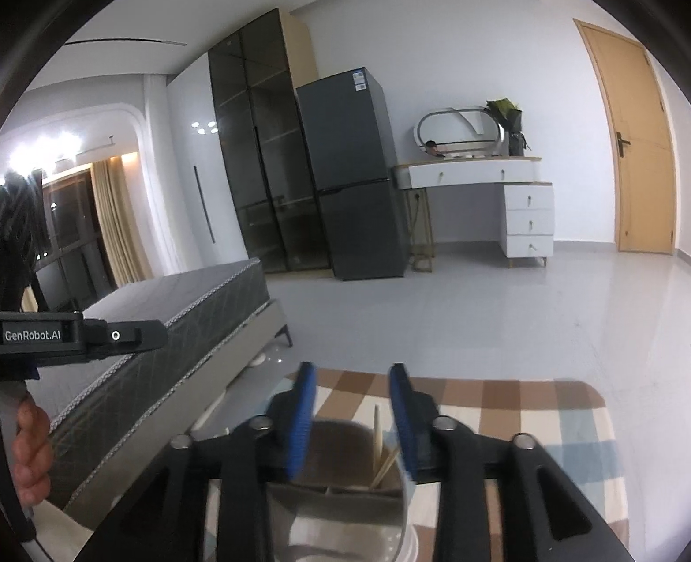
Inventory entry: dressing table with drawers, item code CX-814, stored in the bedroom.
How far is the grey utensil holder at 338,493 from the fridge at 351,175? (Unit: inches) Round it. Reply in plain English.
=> Looks like 65 inches.
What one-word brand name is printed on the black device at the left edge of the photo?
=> GenRobot.AI
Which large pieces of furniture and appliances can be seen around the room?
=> There is a mattress on a bed, a white wardrobe, a dark glass-fronted cabinet, a dark fridge and a white dressing table with drawers.
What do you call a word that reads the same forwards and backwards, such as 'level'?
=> a palindrome
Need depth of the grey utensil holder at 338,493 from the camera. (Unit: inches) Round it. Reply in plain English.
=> Maybe 6 inches.
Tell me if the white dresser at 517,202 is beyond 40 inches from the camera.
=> yes
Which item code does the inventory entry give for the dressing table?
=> CX-814
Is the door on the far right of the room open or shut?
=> shut
